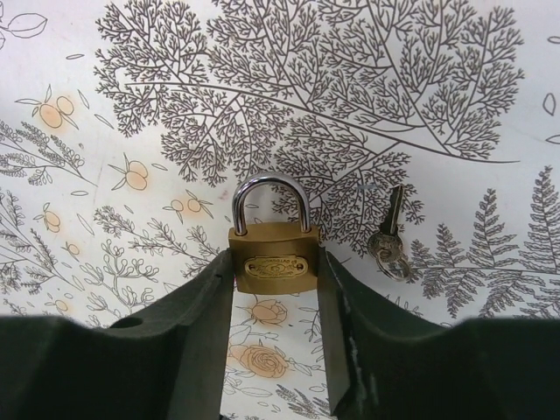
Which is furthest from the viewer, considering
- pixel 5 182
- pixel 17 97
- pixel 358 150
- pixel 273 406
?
pixel 273 406

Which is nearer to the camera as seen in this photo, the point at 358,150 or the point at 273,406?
the point at 358,150

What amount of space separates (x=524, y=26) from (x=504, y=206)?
5.9cm

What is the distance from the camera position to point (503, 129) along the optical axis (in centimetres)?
11.3

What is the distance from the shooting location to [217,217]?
0.520ft

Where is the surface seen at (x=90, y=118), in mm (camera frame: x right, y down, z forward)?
(-84, -42, 151)

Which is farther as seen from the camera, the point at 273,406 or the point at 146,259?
the point at 273,406

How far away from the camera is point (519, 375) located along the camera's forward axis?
31mm

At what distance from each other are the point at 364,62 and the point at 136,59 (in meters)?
0.087

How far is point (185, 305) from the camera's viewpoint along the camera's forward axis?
0.086 metres

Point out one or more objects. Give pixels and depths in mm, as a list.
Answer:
- key (389,241): 142 mm

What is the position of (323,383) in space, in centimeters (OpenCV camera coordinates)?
(2.4, 9.6, 19.4)

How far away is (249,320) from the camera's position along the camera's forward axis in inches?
7.27

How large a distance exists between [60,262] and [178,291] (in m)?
0.147

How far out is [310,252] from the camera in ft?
0.462

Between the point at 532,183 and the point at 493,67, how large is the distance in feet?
0.140

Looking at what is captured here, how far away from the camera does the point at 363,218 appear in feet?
0.461

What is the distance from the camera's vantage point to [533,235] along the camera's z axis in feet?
0.415
